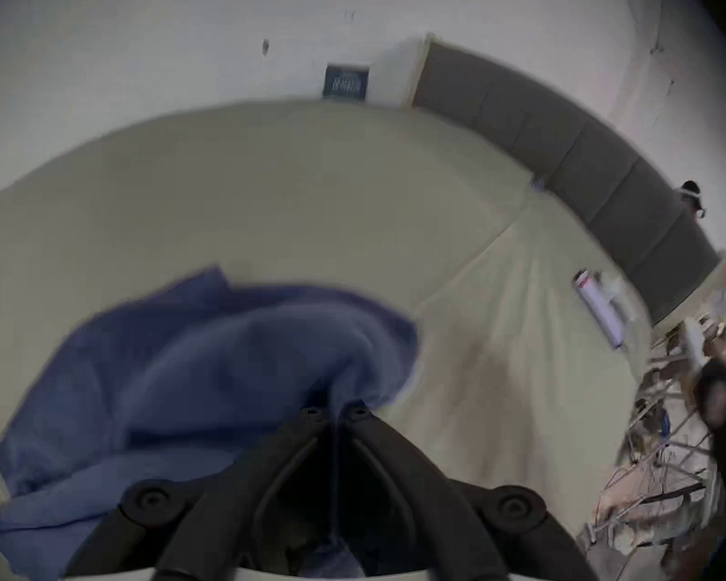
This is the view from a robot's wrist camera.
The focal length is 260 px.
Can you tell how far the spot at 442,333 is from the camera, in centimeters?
22.7 centimeters or so.
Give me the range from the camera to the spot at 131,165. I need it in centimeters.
Roughly 27.0 centimeters.
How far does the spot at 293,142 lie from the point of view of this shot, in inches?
The depth is 15.1 inches.
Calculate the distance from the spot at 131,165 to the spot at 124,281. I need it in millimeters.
~267 millimeters
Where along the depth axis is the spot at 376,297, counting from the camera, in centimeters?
About 23.1 centimeters from the camera.
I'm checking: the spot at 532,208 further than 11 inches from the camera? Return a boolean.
true
